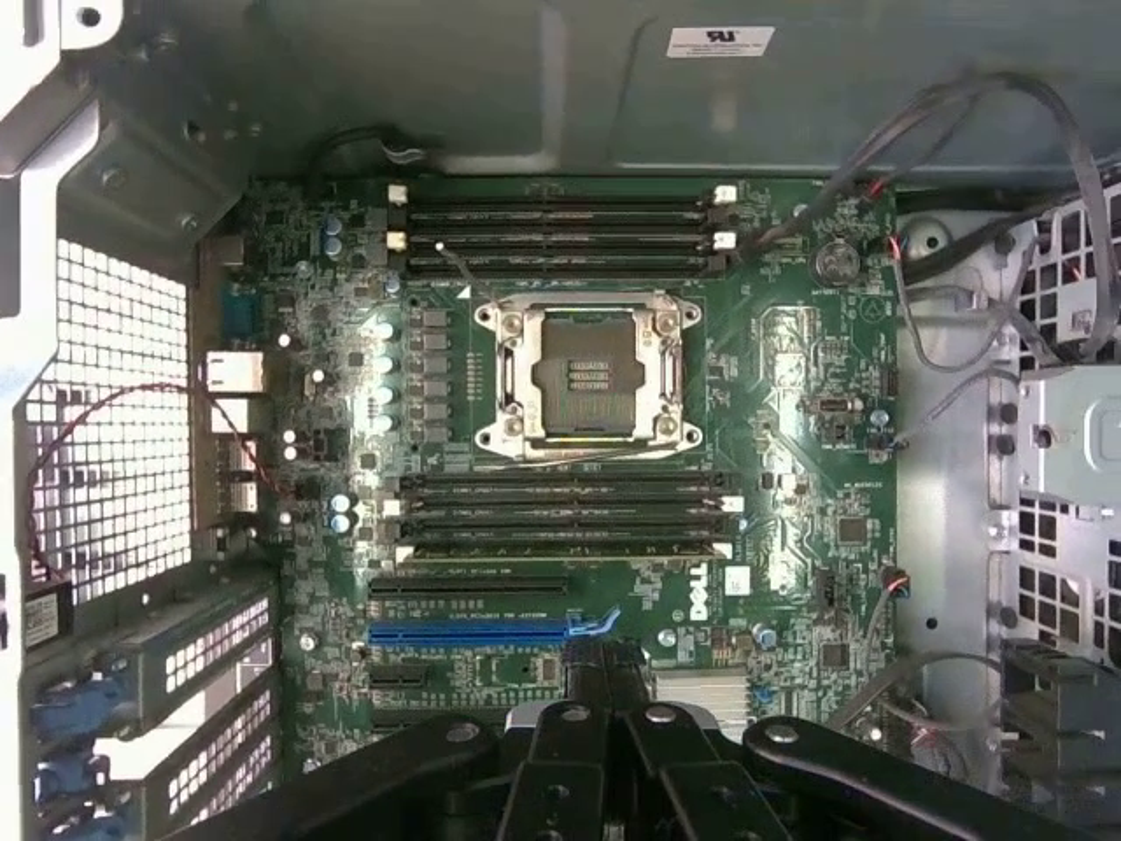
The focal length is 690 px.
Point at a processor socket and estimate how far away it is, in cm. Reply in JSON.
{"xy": [589, 375], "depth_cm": 31.4}
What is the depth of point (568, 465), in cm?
31.6
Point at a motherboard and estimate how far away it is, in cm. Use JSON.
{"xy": [570, 416], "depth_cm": 31.4}
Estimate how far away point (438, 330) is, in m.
0.31
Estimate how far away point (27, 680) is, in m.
0.17
